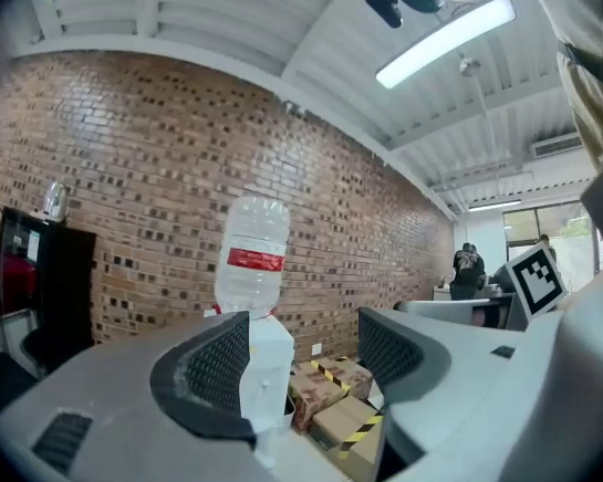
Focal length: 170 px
The spot at (377, 270) — depth?
Close to 5.5 feet.
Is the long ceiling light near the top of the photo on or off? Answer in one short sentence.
The ceiling light is on.
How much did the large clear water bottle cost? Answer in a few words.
Can't tell from the photo.
checking depth order, the spot at (366, 278) or the dispenser at (268, 363) nearer the camera?
Closer: the dispenser at (268, 363)
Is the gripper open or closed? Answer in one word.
Open
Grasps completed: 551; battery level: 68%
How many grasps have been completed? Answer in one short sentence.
551 grasps have been completed.
